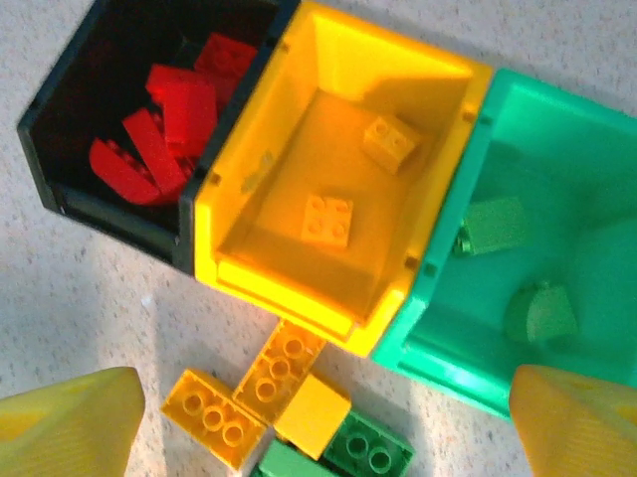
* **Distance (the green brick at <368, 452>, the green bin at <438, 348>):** 8.0 centimeters
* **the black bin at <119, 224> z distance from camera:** 25.3 centimeters
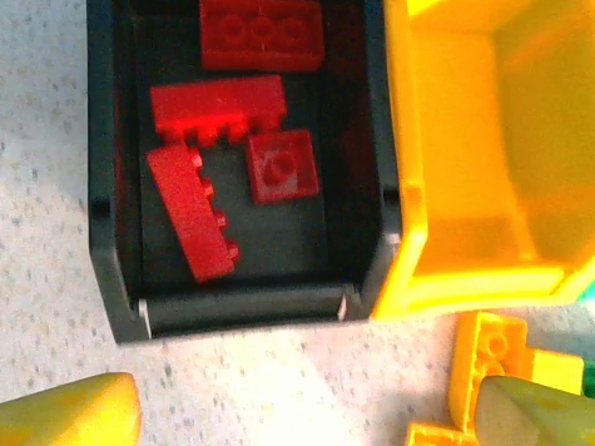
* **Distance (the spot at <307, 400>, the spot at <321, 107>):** 16.0 centimeters
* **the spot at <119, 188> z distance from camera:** 18.7 centimeters
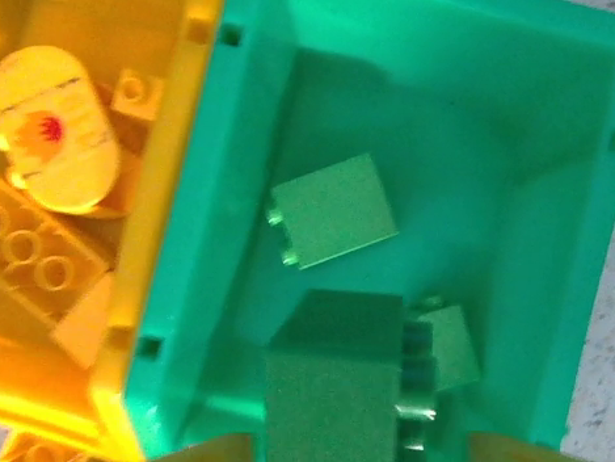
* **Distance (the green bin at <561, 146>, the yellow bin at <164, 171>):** 12.3 centimeters
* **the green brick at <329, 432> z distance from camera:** 6.7 centimeters
